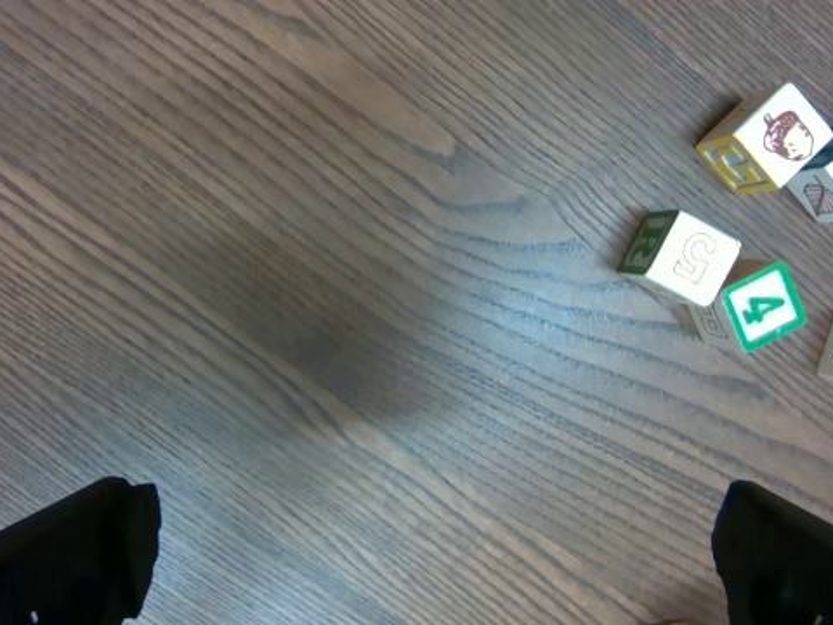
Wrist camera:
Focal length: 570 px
- horizontal and vertical gripper correction for the pale picture cube @ x=773, y=131 (cm; count right and up as positive): 14.3, 4.0
- estimated depth of the whitish wooden cube @ x=681, y=257 (cm): 22.5
- lateral gap from the gripper to the whitish wooden cube @ x=681, y=257 (cm; use signs: + is right): 10.7
- remaining gripper advance to the pale picture cube @ x=773, y=131 (cm): 16.1
